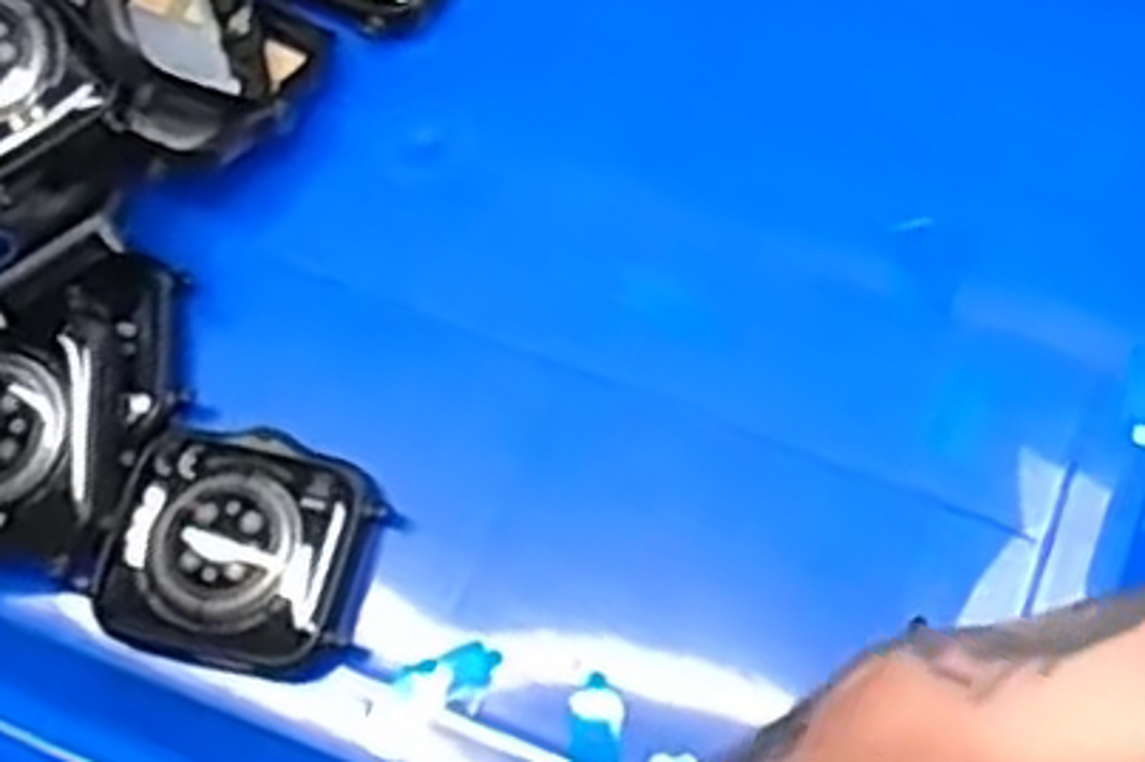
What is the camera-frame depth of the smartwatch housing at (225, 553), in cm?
28.2
